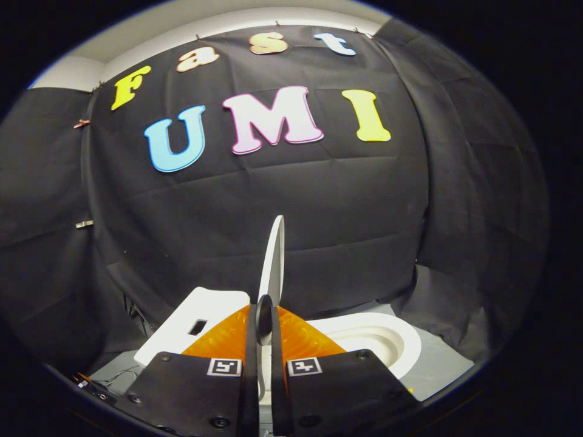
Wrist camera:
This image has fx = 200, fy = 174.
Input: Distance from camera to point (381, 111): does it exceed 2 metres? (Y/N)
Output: N
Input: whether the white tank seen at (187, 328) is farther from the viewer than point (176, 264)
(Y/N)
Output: N
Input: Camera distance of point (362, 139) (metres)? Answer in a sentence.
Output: The range from the camera to point (362, 139) is 0.730 metres.
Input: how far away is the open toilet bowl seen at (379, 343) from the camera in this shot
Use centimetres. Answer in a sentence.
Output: The depth of the open toilet bowl seen at (379, 343) is 39.5 centimetres.
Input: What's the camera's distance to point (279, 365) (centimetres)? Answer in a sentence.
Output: Point (279, 365) sits 6.0 centimetres from the camera.
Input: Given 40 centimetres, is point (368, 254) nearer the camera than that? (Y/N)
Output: N
